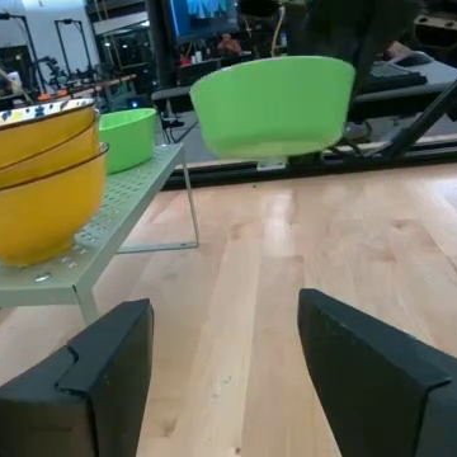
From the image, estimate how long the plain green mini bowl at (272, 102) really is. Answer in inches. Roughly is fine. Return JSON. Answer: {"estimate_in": 4}
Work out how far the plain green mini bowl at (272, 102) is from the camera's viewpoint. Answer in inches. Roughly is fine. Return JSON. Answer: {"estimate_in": 10}
